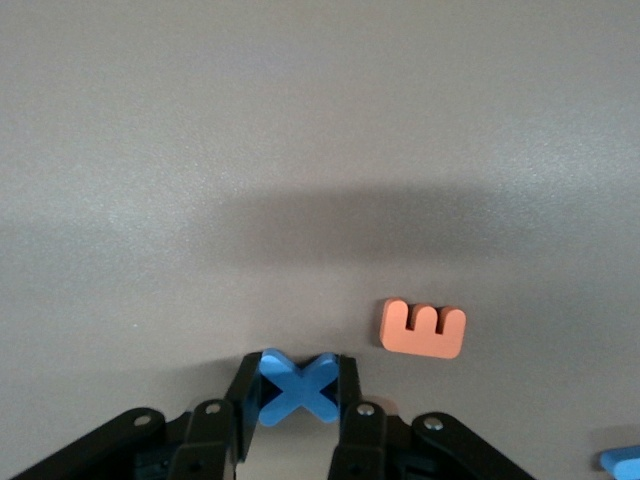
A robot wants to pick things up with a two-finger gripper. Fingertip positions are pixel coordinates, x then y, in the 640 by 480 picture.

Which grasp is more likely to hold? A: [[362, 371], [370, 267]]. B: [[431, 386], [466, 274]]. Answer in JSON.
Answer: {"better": "B", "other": "slips"}

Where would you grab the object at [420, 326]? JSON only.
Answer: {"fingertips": [[410, 376], [427, 274]]}

